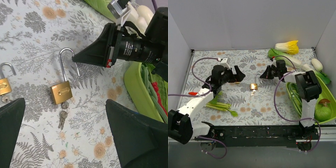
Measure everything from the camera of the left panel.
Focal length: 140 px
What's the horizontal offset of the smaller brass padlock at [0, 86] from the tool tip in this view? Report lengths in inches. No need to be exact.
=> Something like 5 in left.
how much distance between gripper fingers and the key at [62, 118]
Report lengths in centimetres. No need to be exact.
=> Around 20 cm, I'd say.
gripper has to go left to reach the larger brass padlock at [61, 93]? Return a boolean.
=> True
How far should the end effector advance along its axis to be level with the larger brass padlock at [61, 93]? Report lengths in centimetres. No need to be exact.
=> 12 cm along the approach axis.
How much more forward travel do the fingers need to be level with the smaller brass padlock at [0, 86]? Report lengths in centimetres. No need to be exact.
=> Around 9 cm forward.
